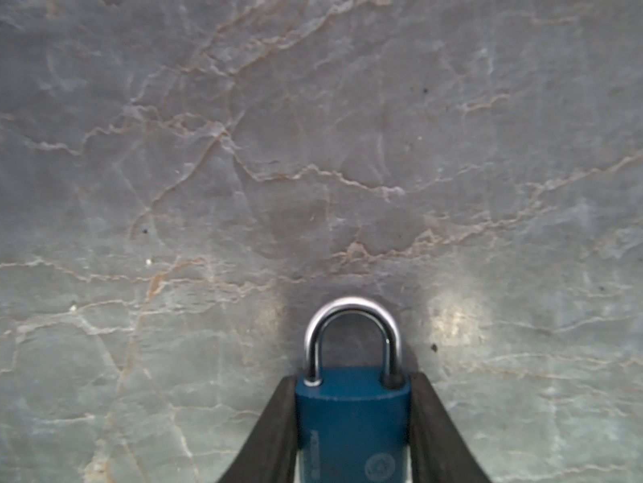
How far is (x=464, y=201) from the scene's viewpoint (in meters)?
0.081

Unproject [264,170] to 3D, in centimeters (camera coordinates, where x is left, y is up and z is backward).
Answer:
(1.7, 2.1, -8.7)

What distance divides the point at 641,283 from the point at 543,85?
0.226 ft

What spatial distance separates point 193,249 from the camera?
9.5 centimetres

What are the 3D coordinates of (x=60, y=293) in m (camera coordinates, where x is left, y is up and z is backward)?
(0.091, -0.017, -0.105)

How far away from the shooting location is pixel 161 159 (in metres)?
0.091

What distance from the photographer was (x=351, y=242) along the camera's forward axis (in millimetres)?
88

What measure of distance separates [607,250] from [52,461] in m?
0.218

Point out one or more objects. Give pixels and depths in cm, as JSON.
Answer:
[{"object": "blue padlock", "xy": [350, 427], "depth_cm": 8.2}]

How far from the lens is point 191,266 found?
9.7 centimetres

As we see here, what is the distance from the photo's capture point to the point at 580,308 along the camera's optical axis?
0.083 m

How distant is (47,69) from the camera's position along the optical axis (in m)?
0.090

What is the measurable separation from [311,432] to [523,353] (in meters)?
0.076

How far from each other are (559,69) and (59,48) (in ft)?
0.483

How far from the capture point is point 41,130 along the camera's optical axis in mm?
94
